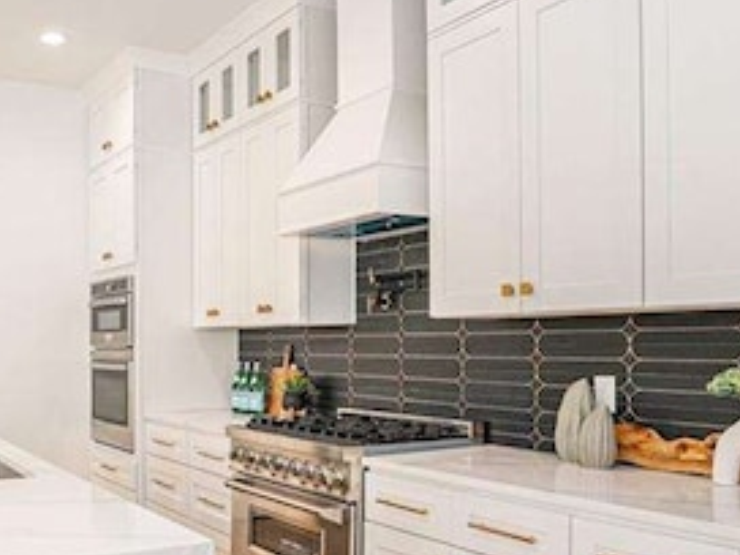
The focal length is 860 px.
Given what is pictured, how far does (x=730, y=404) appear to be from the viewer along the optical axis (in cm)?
271

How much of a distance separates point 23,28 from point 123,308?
5.24ft

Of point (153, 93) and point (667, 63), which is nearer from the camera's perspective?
point (667, 63)

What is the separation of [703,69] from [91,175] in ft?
13.1

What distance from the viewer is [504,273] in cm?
291

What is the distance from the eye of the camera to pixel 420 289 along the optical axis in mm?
3774

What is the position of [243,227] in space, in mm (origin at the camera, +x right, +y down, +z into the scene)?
(-662, -254, 4364)

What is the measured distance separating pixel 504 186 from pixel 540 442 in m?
0.96

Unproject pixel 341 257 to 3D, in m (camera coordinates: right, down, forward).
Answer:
(-0.15, -0.09, 4.14)

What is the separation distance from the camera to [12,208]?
5245 mm

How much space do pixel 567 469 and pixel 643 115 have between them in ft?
3.56

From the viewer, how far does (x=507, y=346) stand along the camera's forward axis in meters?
3.38

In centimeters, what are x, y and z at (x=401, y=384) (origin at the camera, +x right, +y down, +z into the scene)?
(12, 49, 388)

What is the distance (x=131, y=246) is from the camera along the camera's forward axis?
15.4 ft

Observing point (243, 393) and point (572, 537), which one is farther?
point (243, 393)

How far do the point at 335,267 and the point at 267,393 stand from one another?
3.13 feet

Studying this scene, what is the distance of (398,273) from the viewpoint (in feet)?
12.6

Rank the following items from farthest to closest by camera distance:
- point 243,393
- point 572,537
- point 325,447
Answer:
1. point 243,393
2. point 325,447
3. point 572,537

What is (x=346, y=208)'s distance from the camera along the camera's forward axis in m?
3.37

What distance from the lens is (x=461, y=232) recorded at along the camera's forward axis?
307cm

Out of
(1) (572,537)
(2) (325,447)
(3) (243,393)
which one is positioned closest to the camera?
(1) (572,537)

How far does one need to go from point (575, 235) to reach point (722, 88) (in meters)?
0.56

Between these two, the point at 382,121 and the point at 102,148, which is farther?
the point at 102,148
